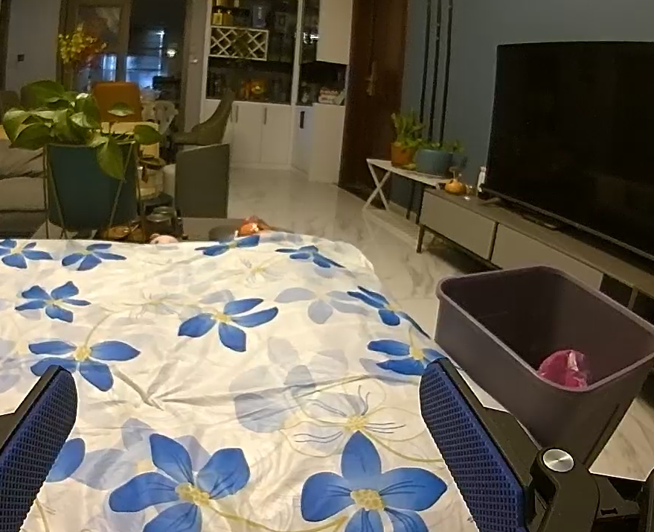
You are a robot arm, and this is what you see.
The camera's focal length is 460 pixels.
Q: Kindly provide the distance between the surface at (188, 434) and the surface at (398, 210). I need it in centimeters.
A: Close to 336 cm.
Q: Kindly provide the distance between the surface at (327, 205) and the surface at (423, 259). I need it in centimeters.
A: Close to 136 cm.
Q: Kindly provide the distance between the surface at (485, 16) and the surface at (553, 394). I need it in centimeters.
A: Close to 281 cm.
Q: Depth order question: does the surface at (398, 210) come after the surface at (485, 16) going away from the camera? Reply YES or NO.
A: YES
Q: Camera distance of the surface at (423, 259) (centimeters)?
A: I'd say 259 cm.
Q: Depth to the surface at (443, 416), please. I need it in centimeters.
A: About 10 cm from the camera.
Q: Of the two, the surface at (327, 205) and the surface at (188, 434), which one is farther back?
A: The surface at (327, 205), I'd say.
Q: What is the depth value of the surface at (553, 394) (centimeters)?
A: 34 cm.
